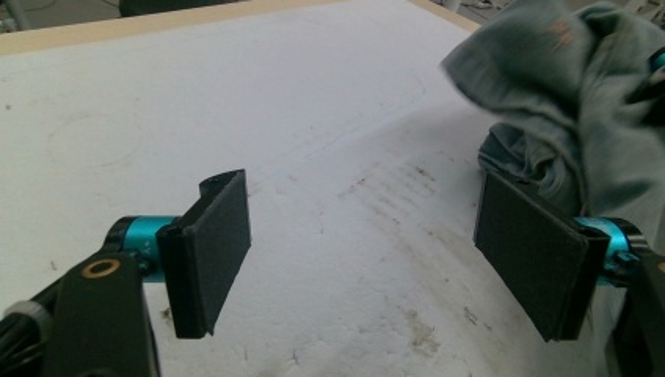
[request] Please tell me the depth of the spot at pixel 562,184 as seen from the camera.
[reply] About 7.5 inches.
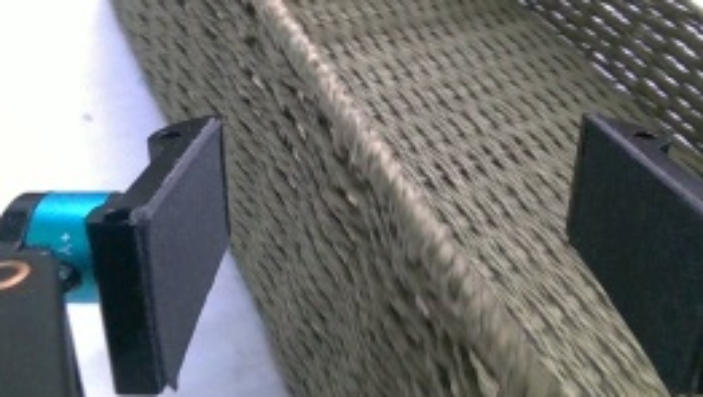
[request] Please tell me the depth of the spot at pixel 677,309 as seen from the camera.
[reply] About 3.3 inches.
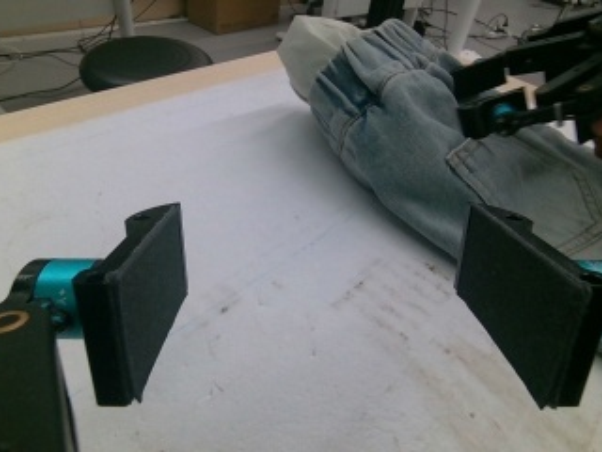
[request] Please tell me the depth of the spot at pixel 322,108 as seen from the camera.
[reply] About 11.3 inches.
